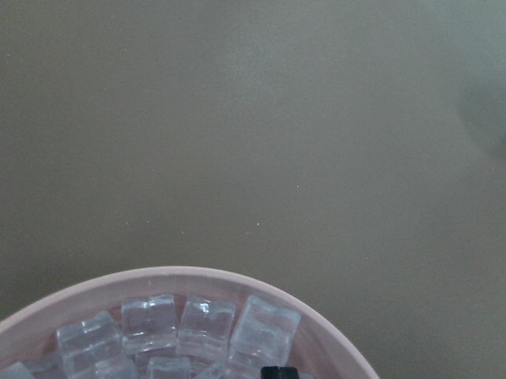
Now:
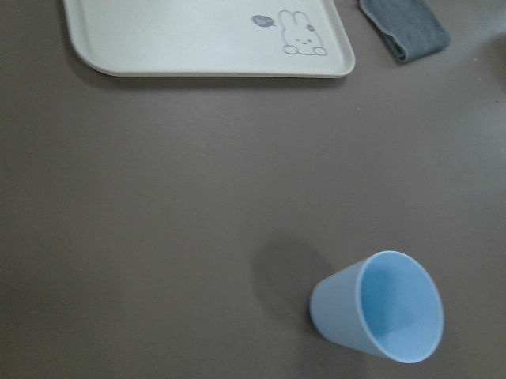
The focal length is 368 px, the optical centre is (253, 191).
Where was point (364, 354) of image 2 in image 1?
out of view
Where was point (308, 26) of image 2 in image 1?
out of view
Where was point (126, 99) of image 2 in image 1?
out of view
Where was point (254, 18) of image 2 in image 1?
out of view
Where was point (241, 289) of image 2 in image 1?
[458, 134]
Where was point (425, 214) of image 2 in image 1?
out of view
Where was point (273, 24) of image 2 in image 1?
out of view
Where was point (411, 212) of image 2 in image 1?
out of view
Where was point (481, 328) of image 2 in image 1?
out of view
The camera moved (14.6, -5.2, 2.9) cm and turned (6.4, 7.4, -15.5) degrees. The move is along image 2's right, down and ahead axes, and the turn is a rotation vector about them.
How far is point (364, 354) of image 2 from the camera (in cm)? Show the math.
Same point in image 1: out of view, so can't triangulate
Depth by eye ≈ 32.8 cm
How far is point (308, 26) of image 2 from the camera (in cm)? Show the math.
Same point in image 1: out of view, so can't triangulate
Depth by eye ≈ 44.4 cm
